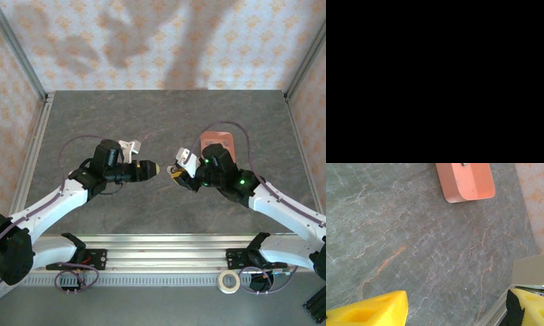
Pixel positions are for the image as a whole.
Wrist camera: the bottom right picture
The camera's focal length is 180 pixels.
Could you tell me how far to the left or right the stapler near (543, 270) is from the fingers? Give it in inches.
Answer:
2.2 in right
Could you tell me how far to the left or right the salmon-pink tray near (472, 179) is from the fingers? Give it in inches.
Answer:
1.4 in right
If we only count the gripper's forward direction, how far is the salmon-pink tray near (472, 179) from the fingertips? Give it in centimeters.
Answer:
35.6 cm
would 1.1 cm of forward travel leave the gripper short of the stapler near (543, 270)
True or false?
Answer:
True
